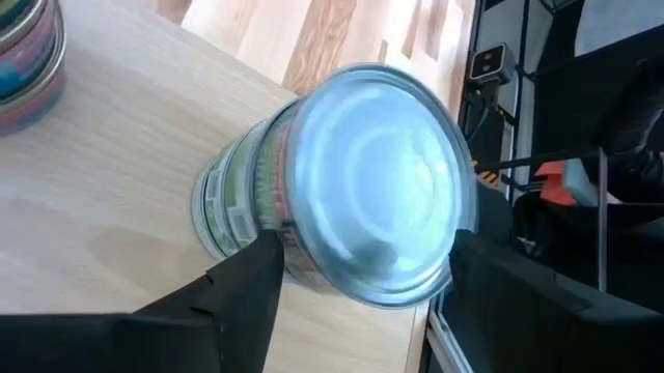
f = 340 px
Question: Let me know the depth of point [55, 178]. I need it in cm. Roughly is fine.
Answer: about 16 cm

Question: Seen from the camera, which is farther off, point [432, 266] or point [27, 190]?
Answer: point [27, 190]

Question: How much distance separates the camera from point [82, 233]? I need it in cm. Roughly is fine.
Answer: about 17 cm

Question: depth from camera for point [417, 123]
I need it in cm. Roughly is fine.
Answer: about 13 cm

